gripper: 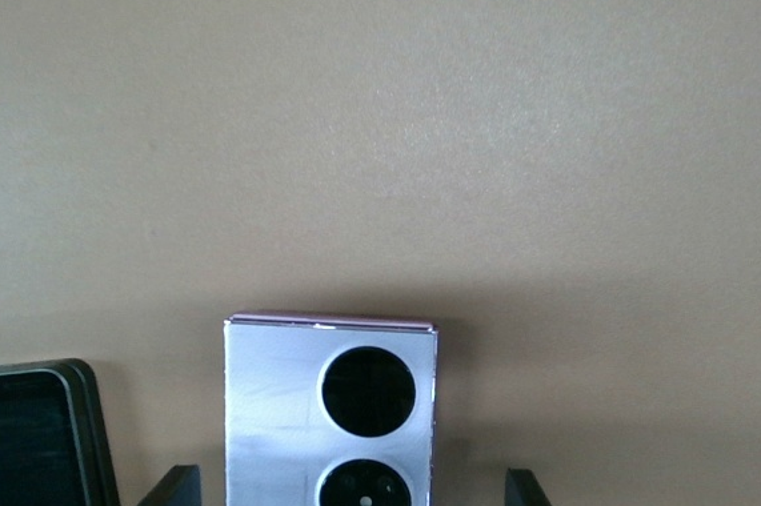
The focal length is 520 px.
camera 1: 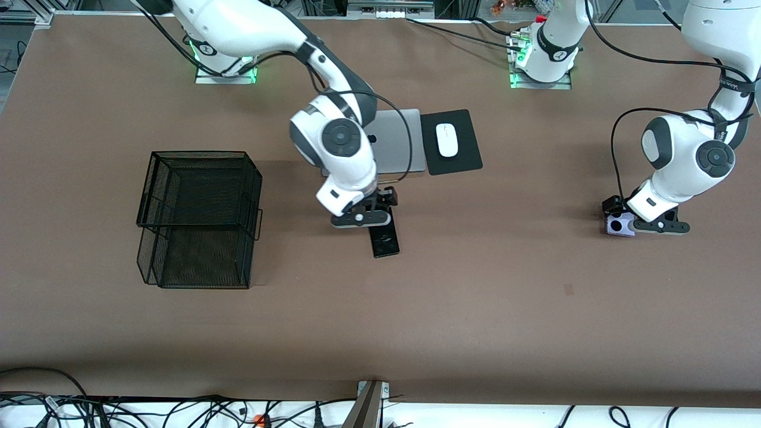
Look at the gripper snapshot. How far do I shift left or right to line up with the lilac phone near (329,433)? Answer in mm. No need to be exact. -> Left: 10 mm.
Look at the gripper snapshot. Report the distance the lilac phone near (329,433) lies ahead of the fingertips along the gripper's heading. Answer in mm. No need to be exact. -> 17 mm.
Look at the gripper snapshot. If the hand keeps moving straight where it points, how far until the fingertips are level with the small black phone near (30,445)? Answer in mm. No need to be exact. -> 28 mm.
